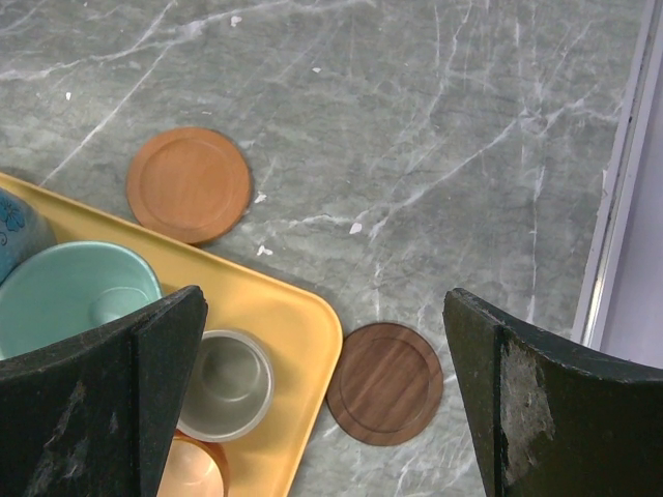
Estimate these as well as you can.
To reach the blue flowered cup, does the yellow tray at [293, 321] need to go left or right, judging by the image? Left
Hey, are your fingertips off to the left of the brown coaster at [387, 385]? Yes
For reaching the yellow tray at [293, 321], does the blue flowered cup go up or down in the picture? Down
